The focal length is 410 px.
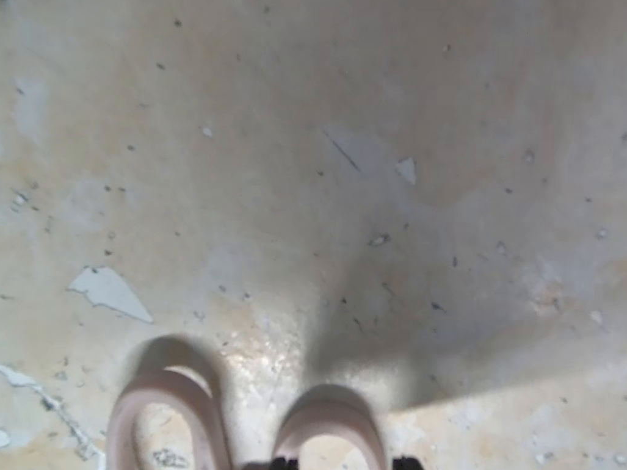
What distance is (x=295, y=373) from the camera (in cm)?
10.6

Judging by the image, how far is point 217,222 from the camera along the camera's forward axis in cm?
9.7

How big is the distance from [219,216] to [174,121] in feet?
0.070

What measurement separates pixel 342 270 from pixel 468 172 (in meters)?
0.035

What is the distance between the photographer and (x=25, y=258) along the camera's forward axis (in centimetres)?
10.4

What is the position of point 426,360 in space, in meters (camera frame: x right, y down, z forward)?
(0.029, 0.030, 0.102)

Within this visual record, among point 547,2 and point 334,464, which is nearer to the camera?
point 547,2

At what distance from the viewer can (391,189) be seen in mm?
91

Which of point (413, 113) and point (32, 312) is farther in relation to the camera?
point (32, 312)

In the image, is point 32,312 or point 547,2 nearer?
point 547,2

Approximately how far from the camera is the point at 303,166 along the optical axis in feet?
0.300

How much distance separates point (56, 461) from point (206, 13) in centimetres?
12.4

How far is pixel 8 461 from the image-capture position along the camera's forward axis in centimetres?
12.3

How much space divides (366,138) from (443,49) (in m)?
0.022

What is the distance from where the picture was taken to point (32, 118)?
3.68 inches

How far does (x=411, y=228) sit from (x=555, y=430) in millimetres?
65

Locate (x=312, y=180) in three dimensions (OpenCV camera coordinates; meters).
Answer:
(0.000, -0.011, 0.092)

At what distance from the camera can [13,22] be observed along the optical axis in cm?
8.7

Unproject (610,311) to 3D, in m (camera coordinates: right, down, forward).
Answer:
(0.070, 0.017, 0.094)

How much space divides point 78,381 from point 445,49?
0.393 feet

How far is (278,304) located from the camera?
0.332 feet
